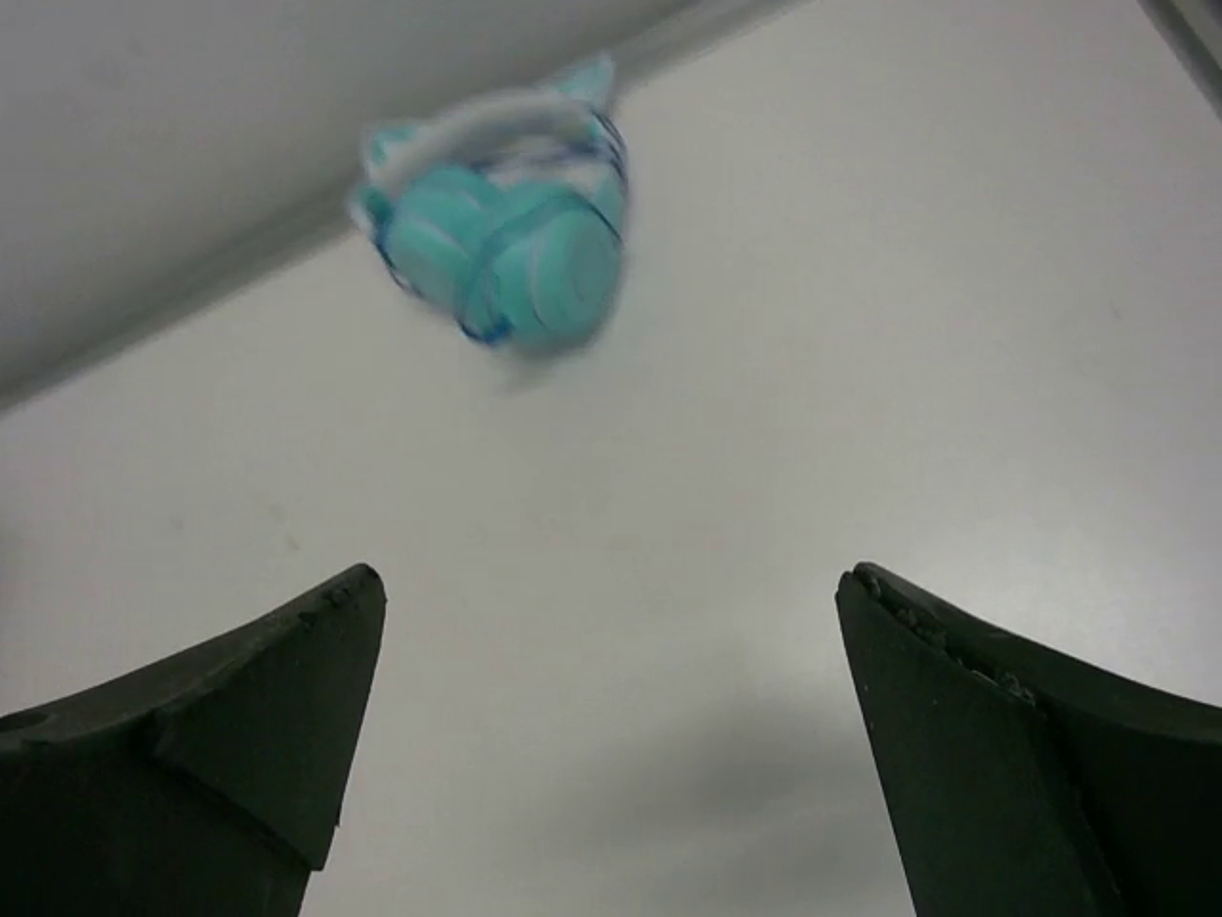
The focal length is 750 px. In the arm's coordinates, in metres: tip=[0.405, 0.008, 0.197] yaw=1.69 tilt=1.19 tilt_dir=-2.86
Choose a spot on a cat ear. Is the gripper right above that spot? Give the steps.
Cat ear: at (587, 81)
Spot straight below the gripper: (794, 650)
Error right in the image ≈ -0.101 m
Error up in the image ≈ 0.358 m
Image right, in the arm's axes = (cos(yaw), sin(yaw)) = (cos(1.69), sin(1.69)) = (-0.119, 0.993)
Image up, in the arm's axes = (-sin(yaw), cos(yaw)) = (-0.993, -0.119)
Move = error right × image right + error up × image up = -0.101 × (-0.119, 0.993) + 0.358 × (-0.993, -0.119) = (-0.343, -0.143) m
Goal = tip + move = (0.405, 0.008) + (-0.343, -0.143) = (0.062, -0.135) m
Distance to move = √((-0.343)² + (-0.143)²) = 0.372 m
Lined up (within 0.02 m)? 0.372 ≥ 0.02, so no
